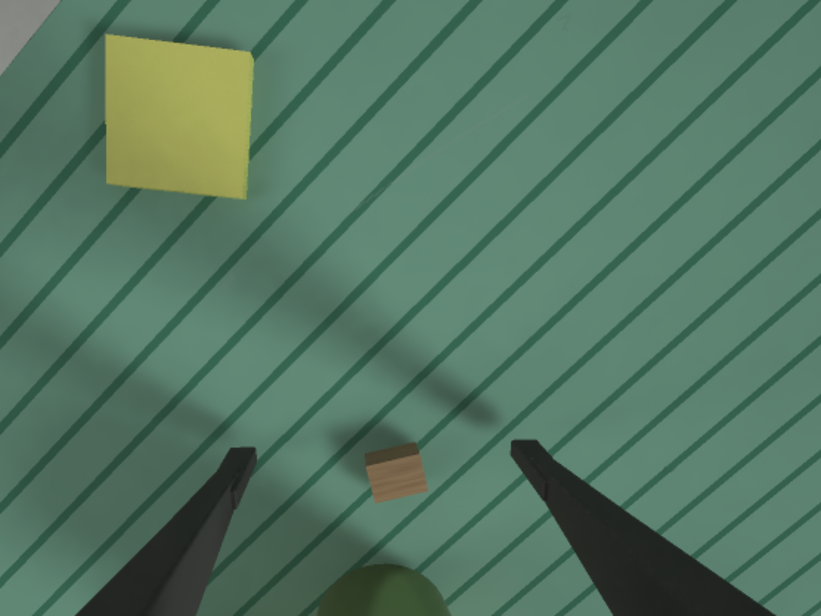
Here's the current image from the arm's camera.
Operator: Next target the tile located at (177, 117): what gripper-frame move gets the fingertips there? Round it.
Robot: left by 0.07 metres, up by 0.13 metres, forward by 0.00 metres
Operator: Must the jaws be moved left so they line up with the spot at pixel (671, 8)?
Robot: nope
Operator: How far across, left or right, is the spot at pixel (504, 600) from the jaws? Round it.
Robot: right by 0.06 metres
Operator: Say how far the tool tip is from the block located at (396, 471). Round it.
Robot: 0.01 metres
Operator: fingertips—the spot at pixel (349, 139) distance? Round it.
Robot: 0.12 metres
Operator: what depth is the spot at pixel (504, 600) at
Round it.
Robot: 0.19 metres
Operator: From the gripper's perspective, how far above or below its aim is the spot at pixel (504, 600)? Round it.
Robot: down by 0.08 metres
